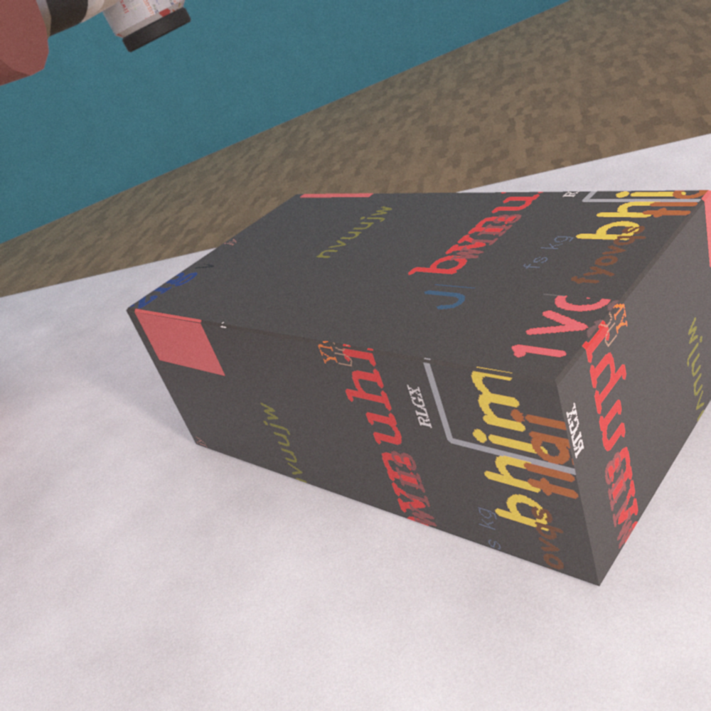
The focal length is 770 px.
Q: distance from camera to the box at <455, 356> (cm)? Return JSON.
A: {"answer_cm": 18.0}
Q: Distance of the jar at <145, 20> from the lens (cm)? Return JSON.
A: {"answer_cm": 73.1}
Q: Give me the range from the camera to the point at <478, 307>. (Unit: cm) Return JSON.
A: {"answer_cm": 19.6}
